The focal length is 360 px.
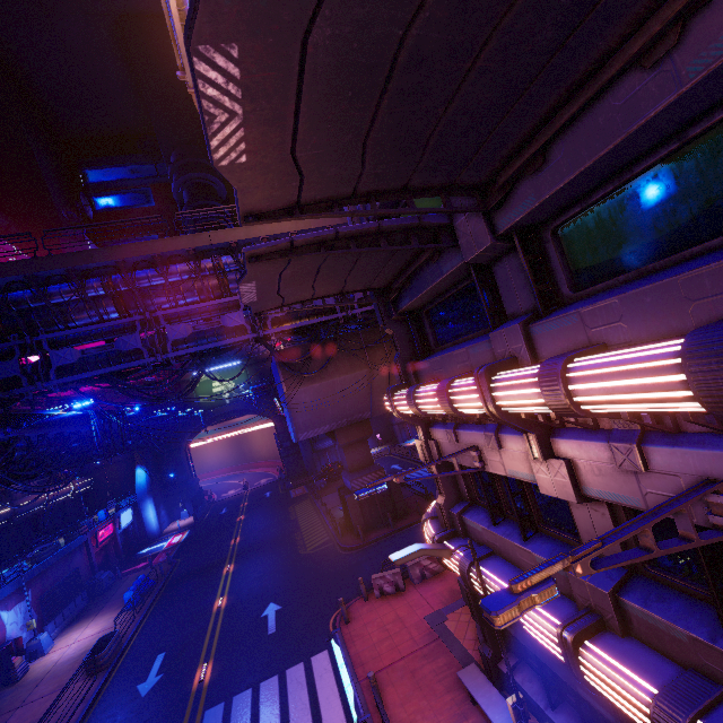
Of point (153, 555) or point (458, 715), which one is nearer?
point (458, 715)

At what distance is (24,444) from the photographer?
57.1ft

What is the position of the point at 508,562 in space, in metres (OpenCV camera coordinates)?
(3.63, 4.94, 8.91)

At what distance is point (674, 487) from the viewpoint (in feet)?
15.2

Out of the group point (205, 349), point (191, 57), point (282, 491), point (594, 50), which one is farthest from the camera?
point (282, 491)

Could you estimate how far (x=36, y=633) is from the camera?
22859 millimetres

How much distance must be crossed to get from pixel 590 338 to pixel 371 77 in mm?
4356

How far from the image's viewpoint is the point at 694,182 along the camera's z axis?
421cm

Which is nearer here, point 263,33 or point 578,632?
point 263,33

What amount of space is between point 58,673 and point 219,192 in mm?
56108

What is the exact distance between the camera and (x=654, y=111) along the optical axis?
380cm

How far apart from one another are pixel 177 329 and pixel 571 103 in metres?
18.3

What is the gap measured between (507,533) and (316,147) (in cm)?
916

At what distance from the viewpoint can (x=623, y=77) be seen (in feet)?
13.1

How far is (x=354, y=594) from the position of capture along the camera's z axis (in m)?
18.5

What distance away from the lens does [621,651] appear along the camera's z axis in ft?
18.8

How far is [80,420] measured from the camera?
19234mm

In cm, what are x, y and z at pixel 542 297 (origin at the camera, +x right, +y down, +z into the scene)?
(325, -114, 648)

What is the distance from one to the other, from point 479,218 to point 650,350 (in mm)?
3777

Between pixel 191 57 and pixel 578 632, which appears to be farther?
pixel 578 632

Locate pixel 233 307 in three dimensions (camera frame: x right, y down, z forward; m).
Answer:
(-6.92, -2.90, 19.52)

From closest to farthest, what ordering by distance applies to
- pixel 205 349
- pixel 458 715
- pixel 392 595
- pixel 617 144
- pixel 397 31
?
pixel 397 31, pixel 617 144, pixel 458 715, pixel 392 595, pixel 205 349

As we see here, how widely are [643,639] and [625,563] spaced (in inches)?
145
